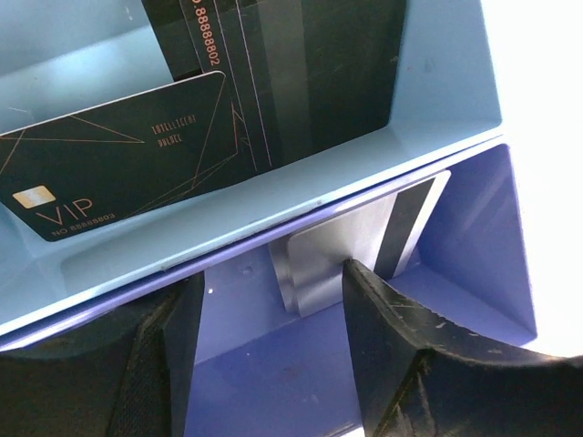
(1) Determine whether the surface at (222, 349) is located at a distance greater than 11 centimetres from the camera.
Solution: Yep.
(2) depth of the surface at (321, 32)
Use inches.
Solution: Roughly 5.1 inches.
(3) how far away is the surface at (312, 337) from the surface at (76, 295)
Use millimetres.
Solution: Roughly 103 millimetres.
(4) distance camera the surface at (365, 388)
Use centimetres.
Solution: Roughly 11.2 centimetres.
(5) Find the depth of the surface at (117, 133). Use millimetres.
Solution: Roughly 125 millimetres.
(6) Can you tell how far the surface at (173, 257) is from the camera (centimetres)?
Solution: Roughly 10.3 centimetres.
